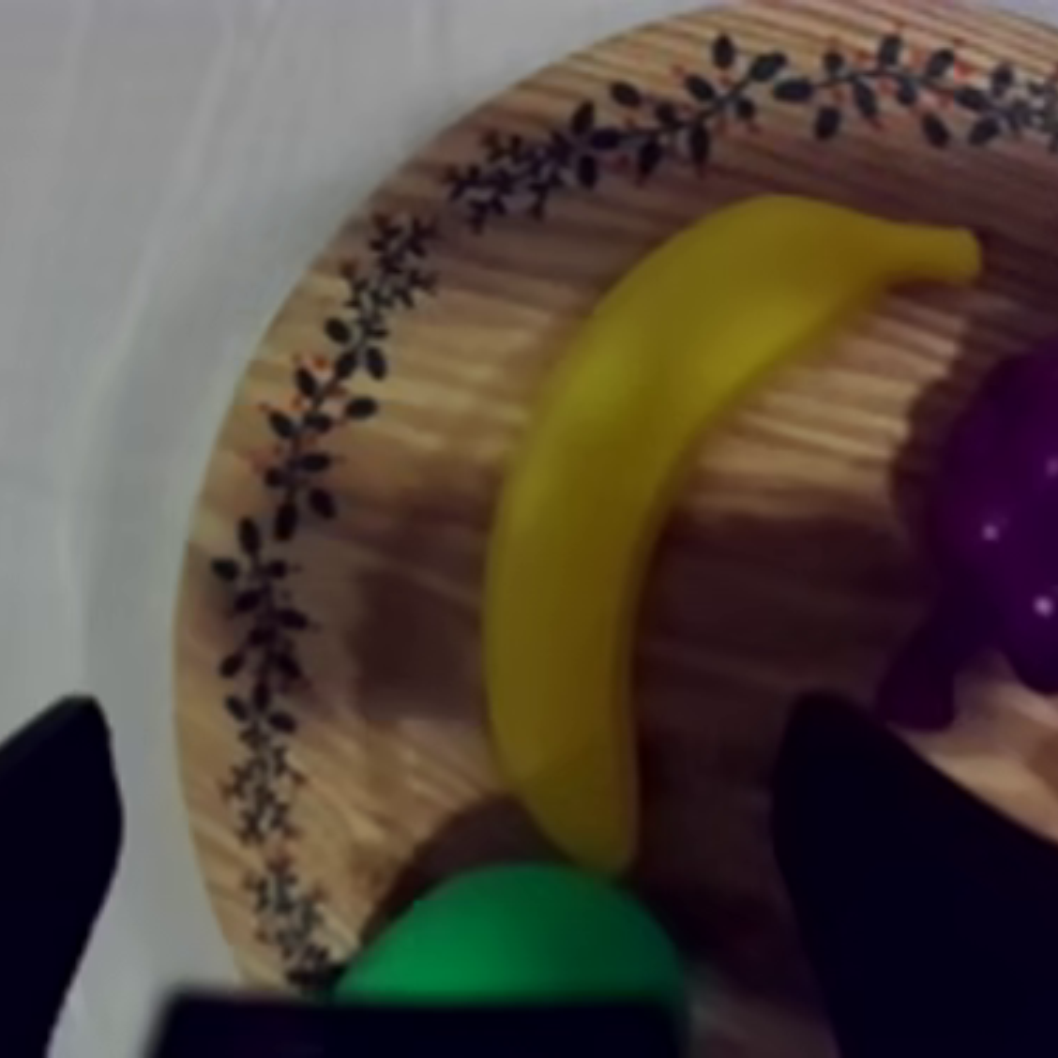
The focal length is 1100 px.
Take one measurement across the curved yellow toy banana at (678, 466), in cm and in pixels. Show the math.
Actual span ~ 12.8 cm
Endpoints: (502, 767), (832, 207)
Span in the image = sqrt((832 - 502)**2 + (767 - 207)**2) = 650 px
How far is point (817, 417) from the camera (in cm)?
21.6
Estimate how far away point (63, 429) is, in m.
0.27
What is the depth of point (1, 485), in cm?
28.1
